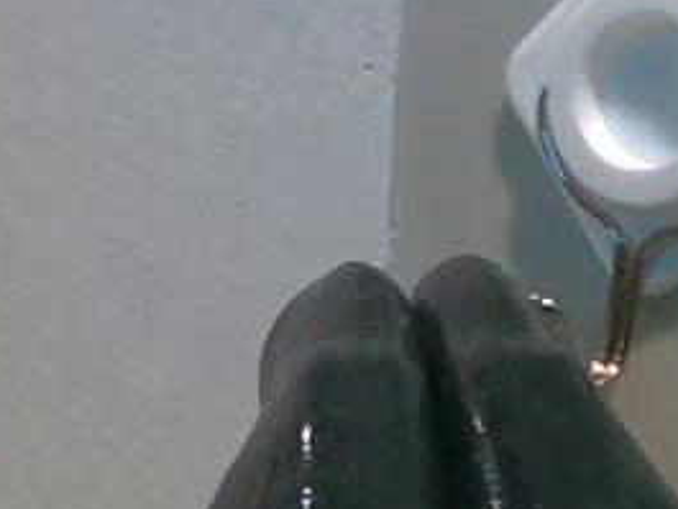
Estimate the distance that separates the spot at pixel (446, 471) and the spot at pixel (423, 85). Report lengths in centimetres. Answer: Around 11.5 cm
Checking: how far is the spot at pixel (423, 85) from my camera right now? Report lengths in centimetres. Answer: Around 17.6 cm
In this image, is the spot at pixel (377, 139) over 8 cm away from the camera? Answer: Yep
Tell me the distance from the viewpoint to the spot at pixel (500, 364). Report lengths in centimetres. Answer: Around 7.5 cm
